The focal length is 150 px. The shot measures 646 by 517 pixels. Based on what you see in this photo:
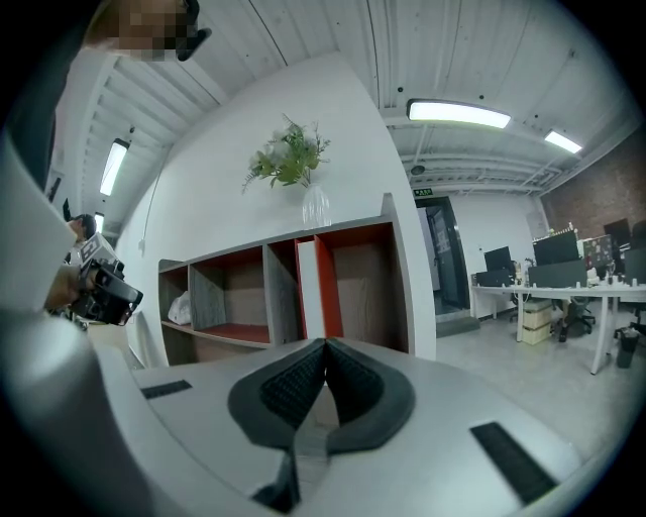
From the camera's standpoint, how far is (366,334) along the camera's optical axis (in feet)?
1.154

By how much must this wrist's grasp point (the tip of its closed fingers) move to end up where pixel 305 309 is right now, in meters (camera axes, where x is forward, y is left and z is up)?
(0.126, 0.025, -0.023)

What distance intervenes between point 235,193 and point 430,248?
149.80 inches

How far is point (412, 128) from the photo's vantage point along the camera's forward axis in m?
1.380

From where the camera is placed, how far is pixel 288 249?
337 mm

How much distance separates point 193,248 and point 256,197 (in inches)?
15.74

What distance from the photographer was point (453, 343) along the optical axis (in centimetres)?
186.9

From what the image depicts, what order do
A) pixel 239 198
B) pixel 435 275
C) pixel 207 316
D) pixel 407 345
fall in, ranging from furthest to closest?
pixel 435 275 → pixel 239 198 → pixel 207 316 → pixel 407 345

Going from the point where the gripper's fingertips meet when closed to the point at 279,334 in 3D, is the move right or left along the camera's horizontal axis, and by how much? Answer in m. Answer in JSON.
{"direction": "left", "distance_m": 0.089}

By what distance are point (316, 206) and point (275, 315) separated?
246 millimetres

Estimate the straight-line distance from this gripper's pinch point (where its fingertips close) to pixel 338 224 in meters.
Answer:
0.201

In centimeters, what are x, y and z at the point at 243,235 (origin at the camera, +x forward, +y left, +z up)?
(49.0, 28.4, 8.8)

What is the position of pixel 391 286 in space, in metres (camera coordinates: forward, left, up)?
(0.351, -0.159, -0.061)

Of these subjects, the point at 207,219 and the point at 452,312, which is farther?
the point at 452,312

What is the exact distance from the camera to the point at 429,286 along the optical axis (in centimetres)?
32.8

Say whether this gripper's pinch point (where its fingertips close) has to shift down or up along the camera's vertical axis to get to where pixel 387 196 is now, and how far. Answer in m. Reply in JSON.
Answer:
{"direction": "up", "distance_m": 0.170}

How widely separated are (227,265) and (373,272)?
0.447 metres

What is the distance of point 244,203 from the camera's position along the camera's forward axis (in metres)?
0.510

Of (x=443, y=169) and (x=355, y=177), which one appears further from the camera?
(x=443, y=169)

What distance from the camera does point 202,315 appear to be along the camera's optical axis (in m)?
0.393

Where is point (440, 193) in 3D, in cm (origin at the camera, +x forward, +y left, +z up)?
(260.8, -242.0, 142.8)

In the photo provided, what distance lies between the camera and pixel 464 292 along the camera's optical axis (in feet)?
7.749

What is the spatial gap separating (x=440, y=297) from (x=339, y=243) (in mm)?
3614

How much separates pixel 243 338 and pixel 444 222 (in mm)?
3892

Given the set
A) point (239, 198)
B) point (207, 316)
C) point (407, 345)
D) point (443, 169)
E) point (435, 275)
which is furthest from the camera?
point (435, 275)

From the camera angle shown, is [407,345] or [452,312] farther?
[452,312]

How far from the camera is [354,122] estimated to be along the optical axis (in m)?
0.442
